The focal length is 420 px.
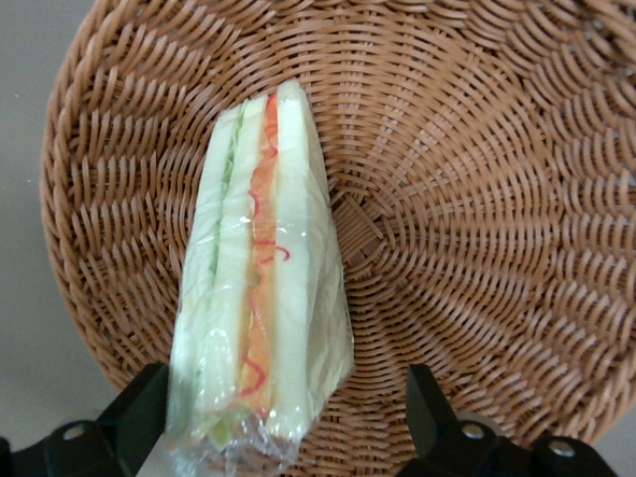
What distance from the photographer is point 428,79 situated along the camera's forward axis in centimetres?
20.1

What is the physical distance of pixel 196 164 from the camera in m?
0.230

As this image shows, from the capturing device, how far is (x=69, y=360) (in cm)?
29.7

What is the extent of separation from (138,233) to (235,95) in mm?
94

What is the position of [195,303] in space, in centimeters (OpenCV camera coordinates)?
(-4.4, 2.3, 15.0)

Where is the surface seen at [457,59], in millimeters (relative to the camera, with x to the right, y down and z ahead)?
(66, -84, 195)

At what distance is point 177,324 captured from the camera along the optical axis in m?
0.151

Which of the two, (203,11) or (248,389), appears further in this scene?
(203,11)

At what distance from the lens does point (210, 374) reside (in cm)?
13.5

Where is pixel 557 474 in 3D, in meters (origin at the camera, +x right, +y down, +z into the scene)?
(0.052, 0.051, 0.089)

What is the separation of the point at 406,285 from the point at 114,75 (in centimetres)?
17.7

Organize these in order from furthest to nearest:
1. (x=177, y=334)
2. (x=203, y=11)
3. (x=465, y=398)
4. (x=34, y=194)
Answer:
(x=34, y=194) → (x=465, y=398) → (x=203, y=11) → (x=177, y=334)

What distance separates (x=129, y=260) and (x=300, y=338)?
0.139 metres

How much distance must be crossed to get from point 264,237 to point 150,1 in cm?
11.3

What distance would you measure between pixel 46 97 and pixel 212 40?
0.117 metres

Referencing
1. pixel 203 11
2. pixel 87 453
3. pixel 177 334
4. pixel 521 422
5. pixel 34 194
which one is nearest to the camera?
pixel 87 453

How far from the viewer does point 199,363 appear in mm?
137

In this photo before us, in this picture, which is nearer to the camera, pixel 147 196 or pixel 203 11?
pixel 203 11

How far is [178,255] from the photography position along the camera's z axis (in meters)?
0.247

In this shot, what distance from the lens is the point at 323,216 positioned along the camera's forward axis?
17.0cm

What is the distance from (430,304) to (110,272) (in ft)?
0.575

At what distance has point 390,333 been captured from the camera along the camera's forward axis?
0.785 feet

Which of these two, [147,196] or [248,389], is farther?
[147,196]
